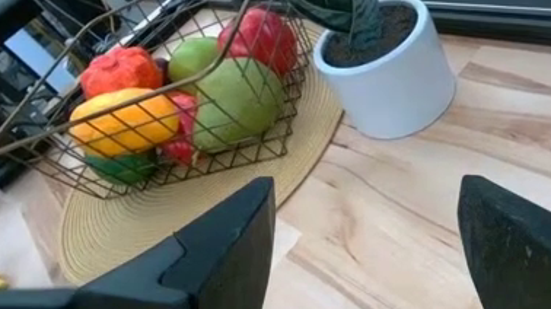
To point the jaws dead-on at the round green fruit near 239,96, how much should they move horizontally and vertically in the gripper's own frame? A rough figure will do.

left 3in, down 3in

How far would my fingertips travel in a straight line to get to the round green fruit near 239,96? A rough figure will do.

13in

